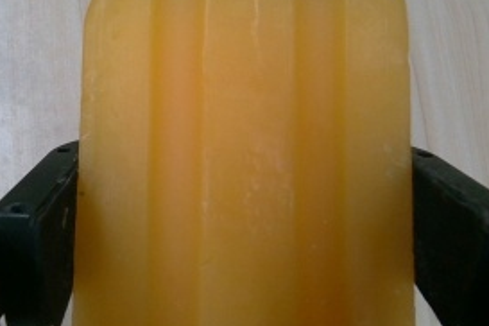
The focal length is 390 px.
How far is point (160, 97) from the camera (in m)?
0.077
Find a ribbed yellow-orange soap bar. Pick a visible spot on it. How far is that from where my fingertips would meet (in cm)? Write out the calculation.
Where the fingertips would meet: at (229, 155), depth ≈ 11.2 cm
Ribbed yellow-orange soap bar: at (244, 244), depth ≈ 7.3 cm
Forward = object depth − fingertip depth = 7.3 − 11.2 = -3.9 cm
Right of the fingertips ≈ 0.0 cm
Down from the fingertips ≈ 1.4 cm
Total distance = √(forward² + right² + down²) = √((-3.9)² + 0.0² + 1.4²) = 4.1 cm
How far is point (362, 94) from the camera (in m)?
0.076
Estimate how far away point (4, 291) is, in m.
0.066
